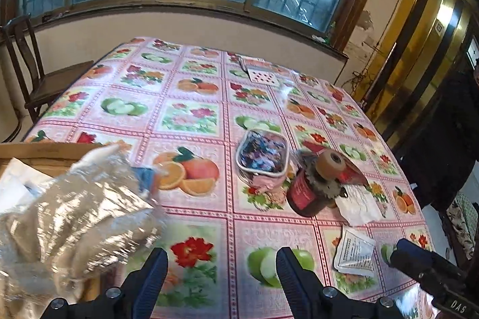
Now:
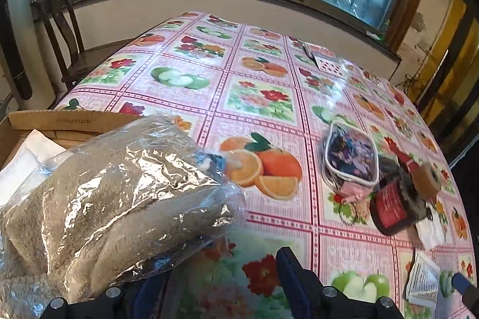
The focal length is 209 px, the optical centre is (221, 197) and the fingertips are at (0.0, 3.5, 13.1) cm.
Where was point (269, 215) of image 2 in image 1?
[190, 208]
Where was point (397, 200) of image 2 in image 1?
[304, 184]
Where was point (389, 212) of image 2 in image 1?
[300, 196]
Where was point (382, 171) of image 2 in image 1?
[301, 164]
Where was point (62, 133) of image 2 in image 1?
[35, 160]
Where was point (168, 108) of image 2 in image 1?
[114, 134]
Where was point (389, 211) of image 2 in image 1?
[300, 195]
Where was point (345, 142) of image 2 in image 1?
[257, 144]
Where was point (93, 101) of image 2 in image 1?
[57, 132]
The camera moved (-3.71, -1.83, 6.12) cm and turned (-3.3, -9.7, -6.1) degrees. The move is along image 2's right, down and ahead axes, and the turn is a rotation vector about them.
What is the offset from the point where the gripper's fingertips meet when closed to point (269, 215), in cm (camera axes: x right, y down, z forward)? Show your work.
Same point in image 1: (190, 208)
Lens distortion: small
Without the rotation = (190, 208) rotated by (3.3, 9.7, 6.1) degrees = (225, 194)
Parallax in x = 225 - 269 = -44 px
Pixels from centre = 225 - 221 = 4 px
Depth = (focal length * move right - pixels from centre * move ahead) / parallax = (209 * (-3.71) - 4 * 6.12) / (-44) = (-775.39 - 24.48) / (-44) = -799.87 / (-44) = 18.2 cm
Right of the camera = (x - centre x) * depth / focal length = (269 - 221) * 18.2 / 209 = 4.2 cm
Down from the camera = (y - centre y) * depth / focal length = (215 - 197) * 18.2 / 209 = 1.6 cm
Offset = (right, down, depth) - fingertips = (4.2, 1.6, 18.2) - (0.0, 3.5, 13.1) = (4.2, -1.9, 5.1) cm
Between the fingers? no
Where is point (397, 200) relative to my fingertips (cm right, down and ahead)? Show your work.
Same point in image 1: (304, 184)
Lens distortion: too large to triangulate
Estimated depth ≈ 15.4 cm
Right of the camera ≈ 17.7 cm
Down from the camera ≈ 0.3 cm
Offset = (right, down, depth) - fingertips = (17.7, 0.3, 15.4) - (0.0, 3.5, 13.1) = (17.7, -3.2, 2.3) cm
Between the fingers? no
